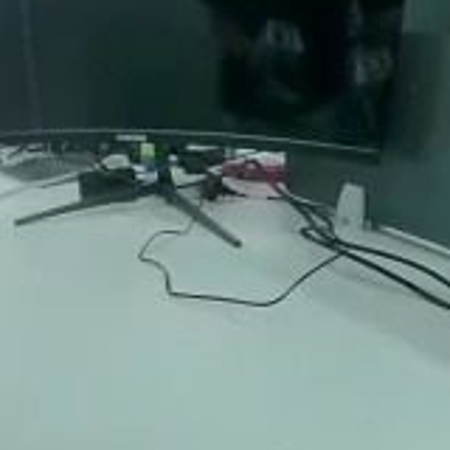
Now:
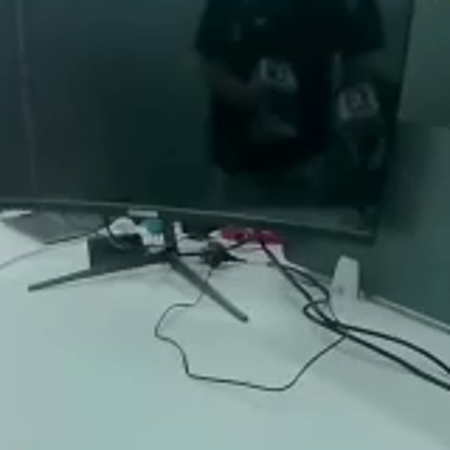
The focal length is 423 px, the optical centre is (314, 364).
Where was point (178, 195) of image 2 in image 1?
[170, 120]
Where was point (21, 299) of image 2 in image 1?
[7, 233]
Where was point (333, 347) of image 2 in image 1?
[329, 264]
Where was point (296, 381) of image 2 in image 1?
[286, 296]
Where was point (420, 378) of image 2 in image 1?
[428, 301]
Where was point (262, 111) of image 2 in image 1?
[256, 20]
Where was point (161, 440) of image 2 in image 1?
[132, 357]
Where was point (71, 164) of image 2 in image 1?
[58, 91]
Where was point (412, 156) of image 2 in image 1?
[420, 69]
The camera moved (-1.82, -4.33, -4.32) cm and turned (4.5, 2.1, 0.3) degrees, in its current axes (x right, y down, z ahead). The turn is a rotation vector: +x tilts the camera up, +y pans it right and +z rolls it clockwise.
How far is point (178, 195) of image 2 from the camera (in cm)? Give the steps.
Same point in image 1: (170, 120)
Lens distortion: too large to triangulate
Estimated depth ≈ 51.7 cm
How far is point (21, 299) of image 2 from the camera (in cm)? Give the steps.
Same point in image 1: (7, 233)
Lens distortion: too large to triangulate
Estimated depth ≈ 52.1 cm
